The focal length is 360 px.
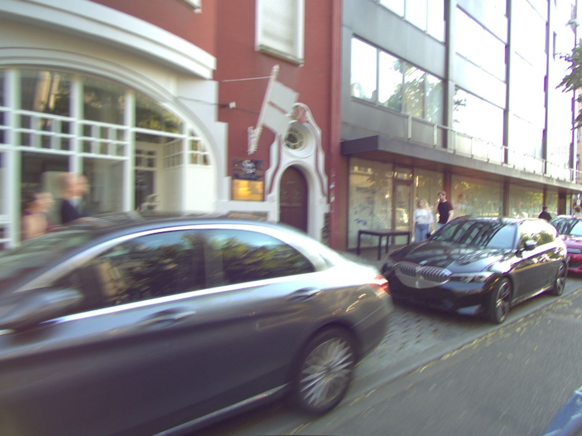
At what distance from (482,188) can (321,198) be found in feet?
32.9

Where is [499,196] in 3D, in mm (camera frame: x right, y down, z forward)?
(10036, -984, 17158)

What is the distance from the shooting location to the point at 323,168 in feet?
31.4

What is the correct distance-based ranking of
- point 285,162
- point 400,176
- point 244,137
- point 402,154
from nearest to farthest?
point 244,137
point 285,162
point 402,154
point 400,176

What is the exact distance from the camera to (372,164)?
1102cm

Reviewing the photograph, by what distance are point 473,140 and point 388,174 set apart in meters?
6.18

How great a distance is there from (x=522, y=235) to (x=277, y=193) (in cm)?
510

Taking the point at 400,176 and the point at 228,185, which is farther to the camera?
the point at 400,176

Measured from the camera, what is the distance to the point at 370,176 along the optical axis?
11.0m

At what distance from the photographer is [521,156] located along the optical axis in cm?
1883

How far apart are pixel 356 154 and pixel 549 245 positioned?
17.4 ft

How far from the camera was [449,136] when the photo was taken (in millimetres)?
13834

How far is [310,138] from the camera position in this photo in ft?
30.9

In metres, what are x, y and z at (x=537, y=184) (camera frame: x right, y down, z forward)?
(13.19, -1.75, 19.09)

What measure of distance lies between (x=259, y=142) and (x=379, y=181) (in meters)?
4.69

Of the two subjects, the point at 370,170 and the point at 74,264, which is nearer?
the point at 74,264

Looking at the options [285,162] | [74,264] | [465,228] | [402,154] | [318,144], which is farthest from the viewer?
[402,154]

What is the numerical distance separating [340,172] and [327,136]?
1.07 meters

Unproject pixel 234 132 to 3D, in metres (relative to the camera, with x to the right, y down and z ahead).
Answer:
(-1.24, -1.78, 7.85)

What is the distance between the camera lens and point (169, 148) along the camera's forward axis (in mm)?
7912

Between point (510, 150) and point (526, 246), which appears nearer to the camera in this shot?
point (526, 246)

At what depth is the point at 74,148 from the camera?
19.7 feet

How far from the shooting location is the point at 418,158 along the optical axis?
10826 mm
